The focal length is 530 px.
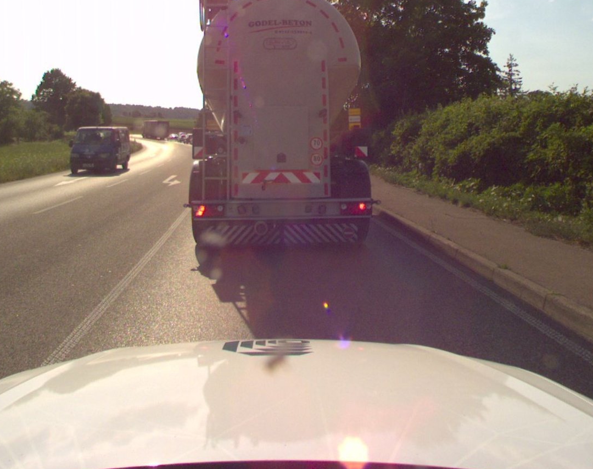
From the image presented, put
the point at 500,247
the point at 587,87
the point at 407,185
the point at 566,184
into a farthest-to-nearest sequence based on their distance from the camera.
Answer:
the point at 407,185 > the point at 587,87 > the point at 566,184 > the point at 500,247

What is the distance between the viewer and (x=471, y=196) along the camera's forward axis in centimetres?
1128

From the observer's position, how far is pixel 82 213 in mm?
10897

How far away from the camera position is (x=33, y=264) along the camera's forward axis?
6601 millimetres

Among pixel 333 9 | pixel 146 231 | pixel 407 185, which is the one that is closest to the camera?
pixel 333 9

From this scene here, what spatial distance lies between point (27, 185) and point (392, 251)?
14.5 metres

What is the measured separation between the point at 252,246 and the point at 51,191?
408 inches

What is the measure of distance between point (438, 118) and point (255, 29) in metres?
10.9

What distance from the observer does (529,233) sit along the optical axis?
817cm

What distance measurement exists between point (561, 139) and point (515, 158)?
1867 millimetres

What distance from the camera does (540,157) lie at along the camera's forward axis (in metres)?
10.3

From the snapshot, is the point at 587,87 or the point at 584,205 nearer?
the point at 584,205

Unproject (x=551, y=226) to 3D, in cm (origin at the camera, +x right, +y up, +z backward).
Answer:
(361, 16, -802)

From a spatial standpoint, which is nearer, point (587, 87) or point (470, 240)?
point (470, 240)

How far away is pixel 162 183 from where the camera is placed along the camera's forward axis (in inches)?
713

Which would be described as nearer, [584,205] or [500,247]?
[500,247]

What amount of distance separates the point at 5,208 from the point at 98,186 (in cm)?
563

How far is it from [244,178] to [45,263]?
273 centimetres

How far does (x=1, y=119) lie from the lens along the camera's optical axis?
235ft

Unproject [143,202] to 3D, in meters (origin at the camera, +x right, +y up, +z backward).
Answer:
(-3.75, 0.77, -12.75)

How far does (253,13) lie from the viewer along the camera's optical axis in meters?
7.20

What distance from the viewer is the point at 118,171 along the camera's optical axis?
78.7ft

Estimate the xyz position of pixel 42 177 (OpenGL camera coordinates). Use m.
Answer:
(-10.49, 2.32, -21.08)
